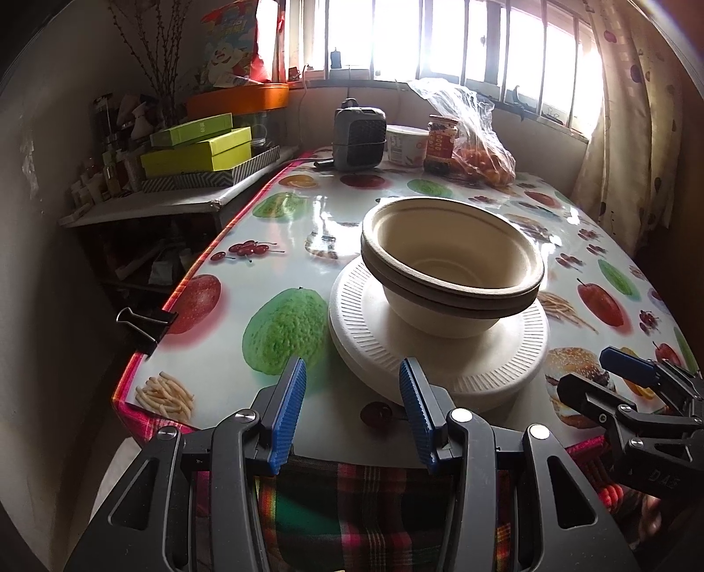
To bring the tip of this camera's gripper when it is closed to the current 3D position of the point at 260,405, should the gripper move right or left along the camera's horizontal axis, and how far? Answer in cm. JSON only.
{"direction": "left", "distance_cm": 3.1}

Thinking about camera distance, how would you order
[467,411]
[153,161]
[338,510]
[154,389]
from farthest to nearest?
[153,161]
[154,389]
[338,510]
[467,411]

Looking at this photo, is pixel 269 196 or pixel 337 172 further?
pixel 337 172

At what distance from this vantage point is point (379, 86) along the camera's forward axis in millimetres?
633

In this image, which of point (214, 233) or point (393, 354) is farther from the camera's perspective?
point (214, 233)

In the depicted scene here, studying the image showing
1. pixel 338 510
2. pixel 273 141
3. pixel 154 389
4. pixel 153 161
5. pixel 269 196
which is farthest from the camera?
pixel 273 141

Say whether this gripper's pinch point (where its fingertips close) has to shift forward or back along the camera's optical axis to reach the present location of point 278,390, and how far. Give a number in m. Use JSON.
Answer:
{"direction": "back", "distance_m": 0.037}

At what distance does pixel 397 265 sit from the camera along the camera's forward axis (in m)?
0.141

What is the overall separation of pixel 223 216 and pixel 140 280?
0.457 meters

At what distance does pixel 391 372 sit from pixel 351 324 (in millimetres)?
46

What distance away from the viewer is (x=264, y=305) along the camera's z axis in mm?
227

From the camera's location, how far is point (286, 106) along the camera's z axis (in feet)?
2.154

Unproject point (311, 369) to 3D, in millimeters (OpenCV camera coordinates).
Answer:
(-27, 51, 181)

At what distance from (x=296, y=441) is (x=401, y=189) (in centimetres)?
41.6

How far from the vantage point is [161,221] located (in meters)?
0.759

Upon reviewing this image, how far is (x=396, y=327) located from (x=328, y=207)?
24.4 centimetres

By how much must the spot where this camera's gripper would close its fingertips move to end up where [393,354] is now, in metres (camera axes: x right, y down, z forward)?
(0.027, 0.002, 0.035)

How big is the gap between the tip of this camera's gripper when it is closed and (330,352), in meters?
0.063

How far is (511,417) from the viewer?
14.7 cm

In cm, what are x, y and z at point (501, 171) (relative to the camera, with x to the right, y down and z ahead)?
(34.8, -28.6, 50.5)

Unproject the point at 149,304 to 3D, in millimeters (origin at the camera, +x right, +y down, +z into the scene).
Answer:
(-727, 31, 788)

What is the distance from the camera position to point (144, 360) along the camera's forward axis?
0.577 ft

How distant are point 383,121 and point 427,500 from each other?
1.892ft

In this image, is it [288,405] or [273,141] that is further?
[273,141]

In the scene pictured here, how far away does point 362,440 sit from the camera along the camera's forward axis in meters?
0.144

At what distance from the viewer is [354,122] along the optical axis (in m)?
0.426

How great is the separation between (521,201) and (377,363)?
1.714ft
